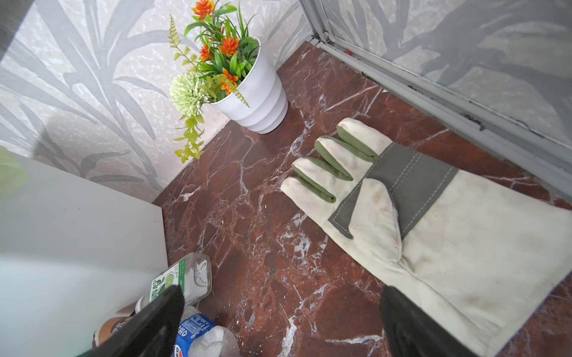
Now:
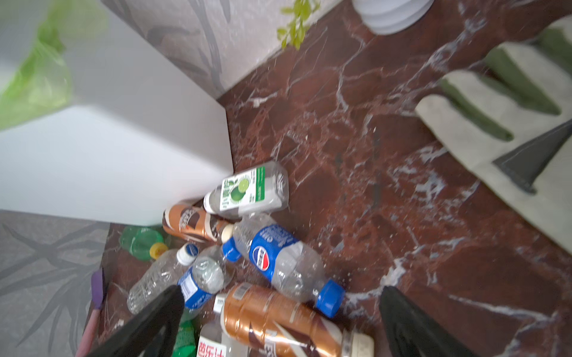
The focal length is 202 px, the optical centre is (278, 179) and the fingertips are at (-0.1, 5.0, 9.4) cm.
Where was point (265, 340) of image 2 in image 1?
out of view
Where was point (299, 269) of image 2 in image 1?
out of view
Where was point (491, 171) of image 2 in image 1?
[329, 226]
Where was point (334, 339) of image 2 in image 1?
out of view
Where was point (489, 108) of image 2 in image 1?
[320, 181]
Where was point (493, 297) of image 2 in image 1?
[349, 330]
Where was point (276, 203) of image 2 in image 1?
[198, 291]
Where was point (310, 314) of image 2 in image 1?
out of view
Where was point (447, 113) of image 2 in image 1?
[298, 188]
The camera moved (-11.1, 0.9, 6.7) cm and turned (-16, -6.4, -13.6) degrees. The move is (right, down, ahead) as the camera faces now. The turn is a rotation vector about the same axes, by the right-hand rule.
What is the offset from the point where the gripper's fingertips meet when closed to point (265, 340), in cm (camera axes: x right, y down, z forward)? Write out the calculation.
Match in image 1: out of view, so can't triangulate
Depth by eye: about 20.7 cm
Right of the camera: about -1.3 cm
Down from the camera: about 15.5 cm
From the fingertips = (right, down, depth) - fingertips = (-1.3, 15.5, 20.7) - (-0.1, 5.0, 9.4) = (-1.2, 10.5, 11.3) cm
Between the fingers? no
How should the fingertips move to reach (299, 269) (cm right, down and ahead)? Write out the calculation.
Match in image 1: out of view, so can't triangulate
Depth by eye: about 21.8 cm
Right of the camera: about 2.3 cm
Down from the camera: about 9.1 cm
From the fingertips = (right, down, depth) - fingertips = (2.3, 9.1, 21.8) - (-0.1, 5.0, 9.4) = (2.4, 4.1, 12.4) cm
Between the fingers? no
